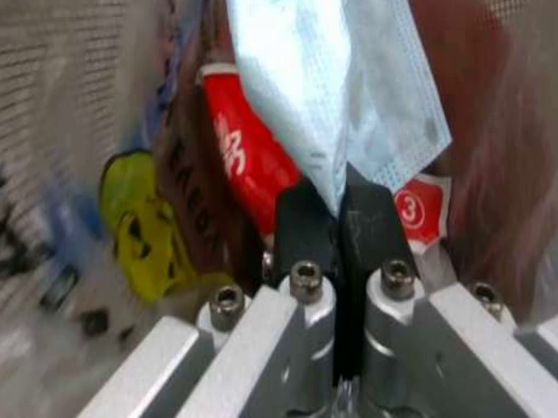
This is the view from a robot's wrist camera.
From the lens, pixel <278, 116> is about 11 centimeters away.
A string stretched from pixel <311, 33> to pixel <375, 198> would measure 4 centimeters.
Pixel <283, 40> is at a depth of 11 centimeters.
From the look of it, pixel <271, 103> is 11 centimeters from the camera.
Pixel <335, 16> sits 11 centimeters from the camera.
